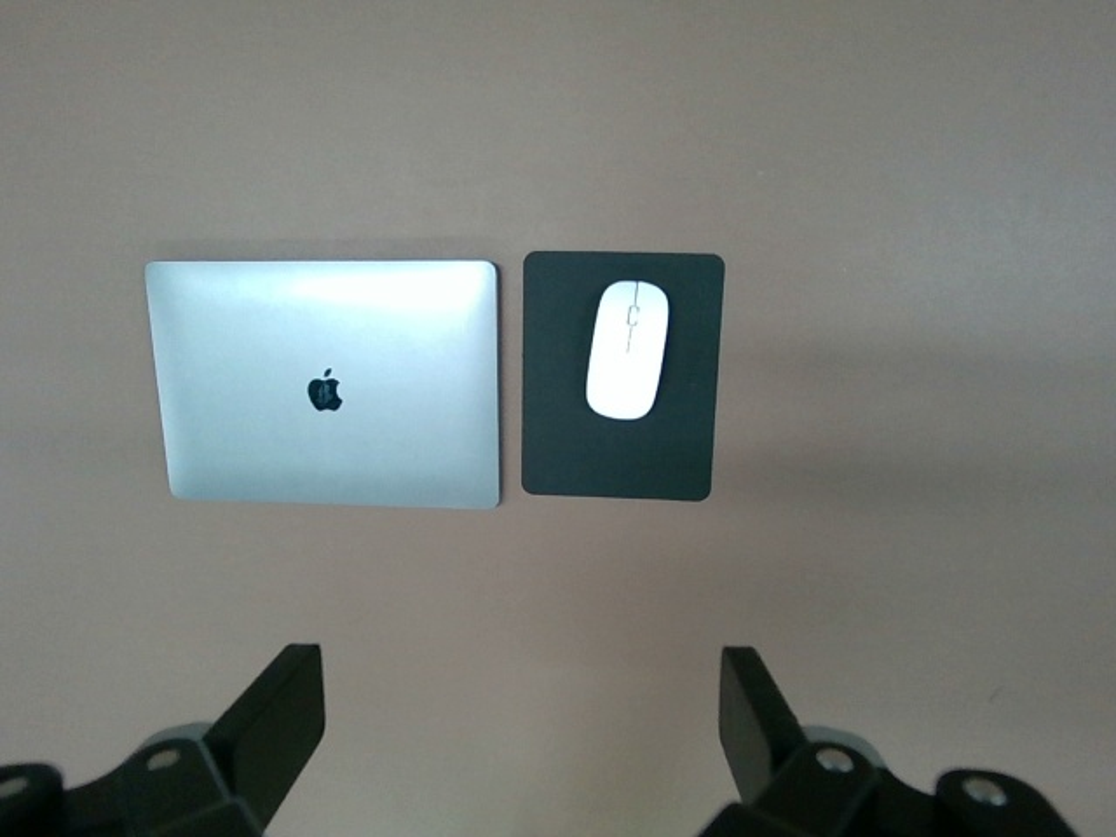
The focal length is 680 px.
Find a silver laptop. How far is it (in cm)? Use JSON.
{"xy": [323, 382], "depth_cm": 58.2}
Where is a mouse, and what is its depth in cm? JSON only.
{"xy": [633, 313], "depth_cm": 54.2}
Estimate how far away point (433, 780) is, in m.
0.66
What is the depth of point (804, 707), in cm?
62.1
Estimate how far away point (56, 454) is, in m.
0.62
